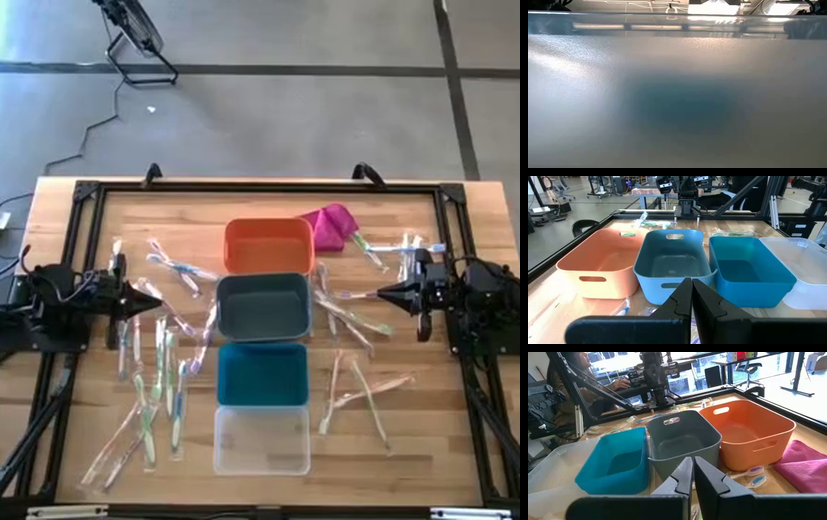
| TCP lateral offset to the magenta cloth located at column 803, row 461 | 7.9 in right. |
| depth to the magenta cloth located at column 803, row 461 | 10.1 in. |
| Up or down in image to aim the jaws at the magenta cloth located at column 803, row 461 | Down. |
